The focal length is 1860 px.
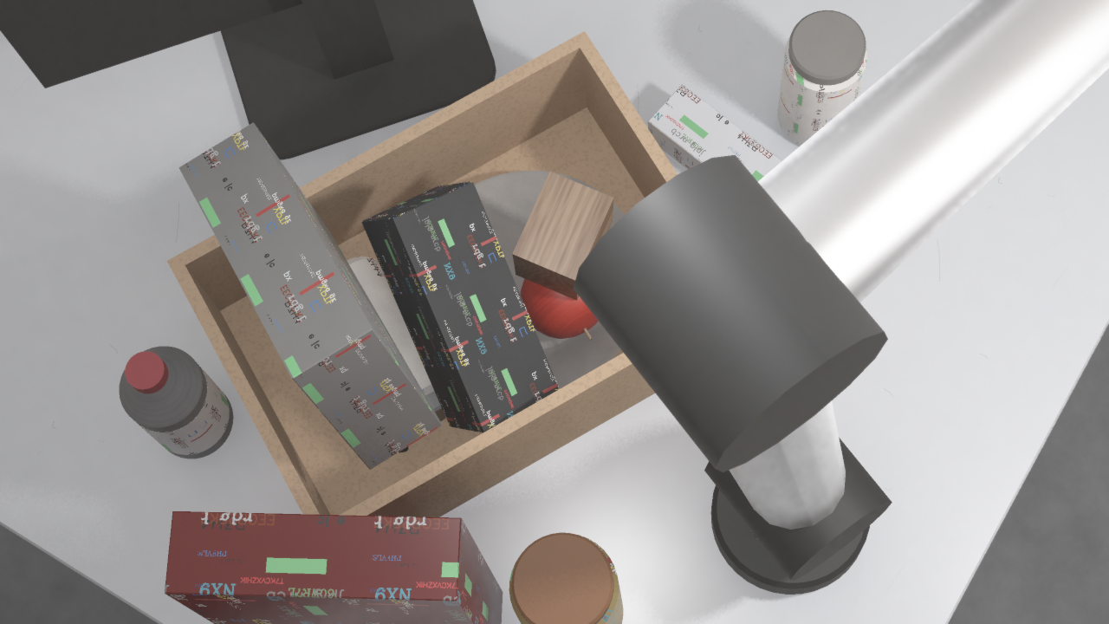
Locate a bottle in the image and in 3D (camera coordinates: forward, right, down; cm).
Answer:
(176, 402), at (142.6, -29.0, 6.9)

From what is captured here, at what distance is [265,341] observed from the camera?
155.9 cm

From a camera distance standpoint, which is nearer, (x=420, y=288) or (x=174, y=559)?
(x=174, y=559)

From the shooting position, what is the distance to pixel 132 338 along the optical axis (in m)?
1.57

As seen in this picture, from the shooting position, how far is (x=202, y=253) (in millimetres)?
1461

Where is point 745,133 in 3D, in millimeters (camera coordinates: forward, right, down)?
(1550, 159, -148)

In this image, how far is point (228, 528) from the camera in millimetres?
1211

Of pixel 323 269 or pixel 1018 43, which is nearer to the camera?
pixel 1018 43

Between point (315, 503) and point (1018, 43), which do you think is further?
point (315, 503)

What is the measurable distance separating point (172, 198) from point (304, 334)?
39.1cm

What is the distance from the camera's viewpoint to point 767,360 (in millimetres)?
763

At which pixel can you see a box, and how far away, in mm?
[308,297], 1282 mm

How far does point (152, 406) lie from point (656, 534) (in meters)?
0.41

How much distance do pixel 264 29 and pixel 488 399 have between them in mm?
444

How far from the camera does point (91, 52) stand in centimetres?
150.1

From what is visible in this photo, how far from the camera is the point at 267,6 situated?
1.52m

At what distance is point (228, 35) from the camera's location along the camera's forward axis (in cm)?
164.1

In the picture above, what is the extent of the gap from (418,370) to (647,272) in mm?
703

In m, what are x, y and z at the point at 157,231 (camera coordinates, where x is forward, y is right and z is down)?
(1.599, -0.342, -0.069)
